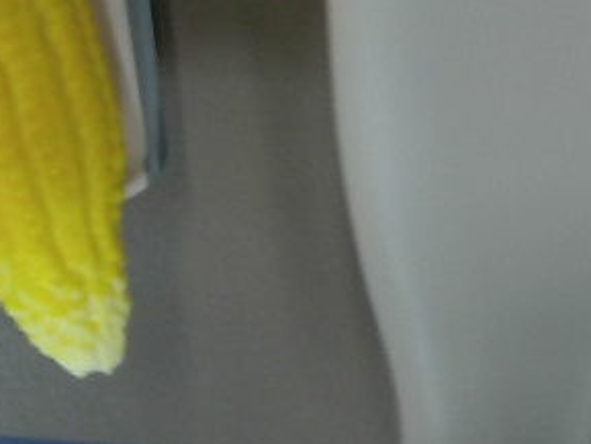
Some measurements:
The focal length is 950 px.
the spot at pixel (426, 148) camera depth (millimetres) = 134
greater camera distance (the spot at pixel (326, 334), the spot at pixel (418, 101)) = spot at pixel (326, 334)
z offset the spot at pixel (242, 82) from the spot at pixel (469, 246) (millimetres) = 83
the spot at pixel (160, 234) camera range (millimetres) = 249
